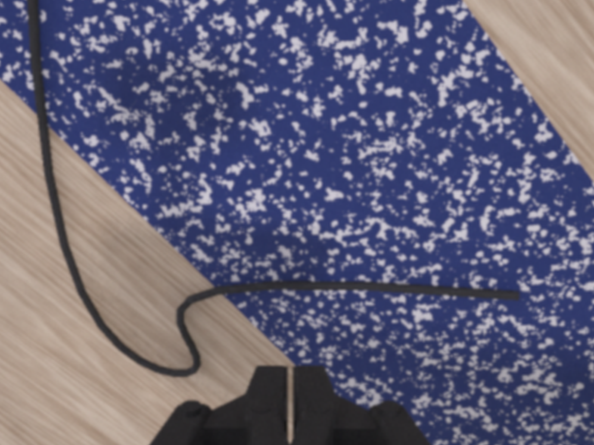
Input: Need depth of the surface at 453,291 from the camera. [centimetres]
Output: around 39.5 centimetres
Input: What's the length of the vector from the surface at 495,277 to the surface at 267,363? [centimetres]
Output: around 16.5 centimetres
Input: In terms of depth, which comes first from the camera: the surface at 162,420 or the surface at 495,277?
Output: the surface at 495,277
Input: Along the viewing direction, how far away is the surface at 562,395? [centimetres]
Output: around 43.1 centimetres
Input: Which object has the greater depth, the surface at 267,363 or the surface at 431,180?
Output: the surface at 267,363
